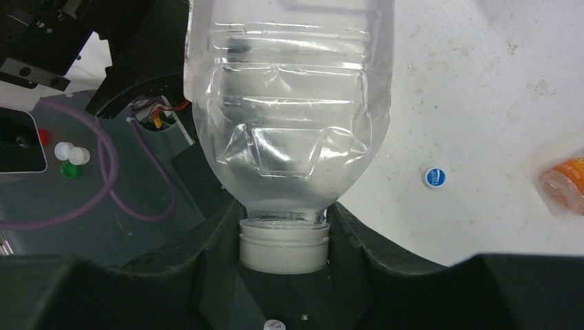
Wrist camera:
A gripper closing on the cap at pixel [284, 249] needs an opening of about 19 millimeters.
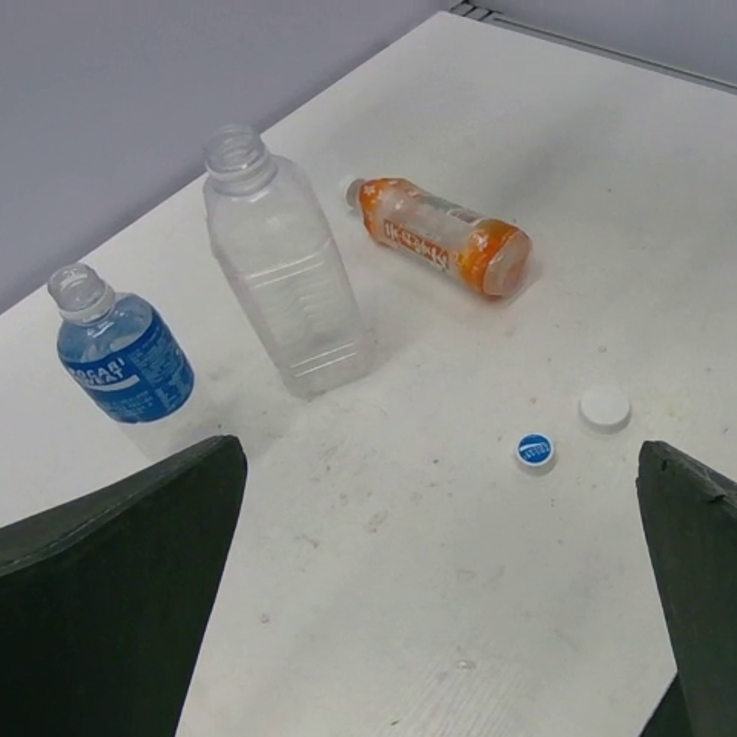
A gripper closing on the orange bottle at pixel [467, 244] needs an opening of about 59 millimeters.
